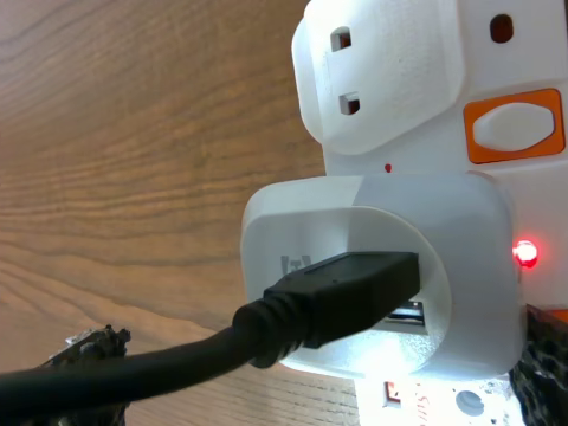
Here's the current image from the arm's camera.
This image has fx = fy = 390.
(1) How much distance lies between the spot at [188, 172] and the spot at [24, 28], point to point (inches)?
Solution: Roughly 7.4 in
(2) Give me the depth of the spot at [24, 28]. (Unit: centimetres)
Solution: Roughly 27.3 cm
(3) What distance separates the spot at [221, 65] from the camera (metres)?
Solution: Roughly 0.173 m
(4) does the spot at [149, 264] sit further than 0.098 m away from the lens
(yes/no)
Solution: Yes
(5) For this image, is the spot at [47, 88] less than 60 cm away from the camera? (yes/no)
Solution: Yes
